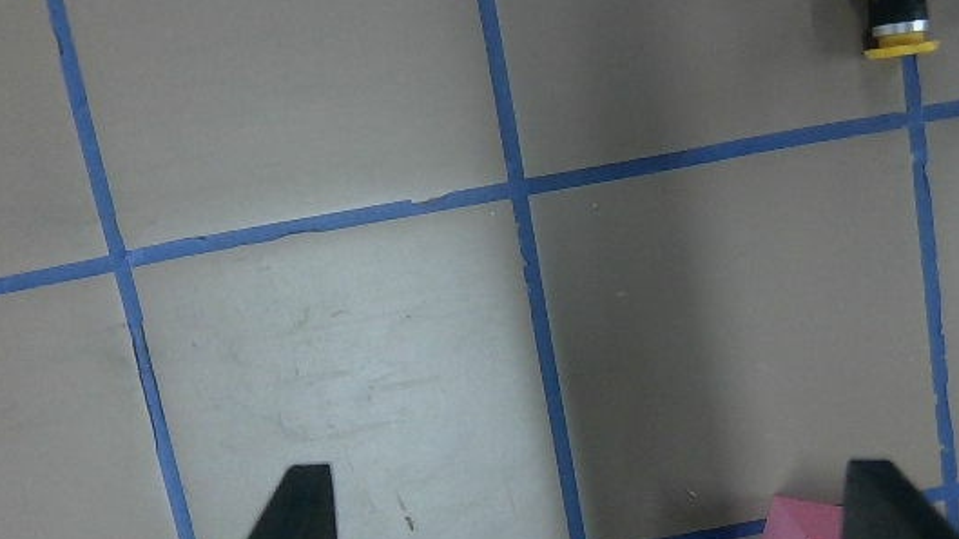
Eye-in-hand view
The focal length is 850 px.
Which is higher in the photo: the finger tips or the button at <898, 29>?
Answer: The button at <898, 29>
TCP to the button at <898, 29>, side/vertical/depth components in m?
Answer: Right: 0.182m, up: 0.104m, forward: 0.332m
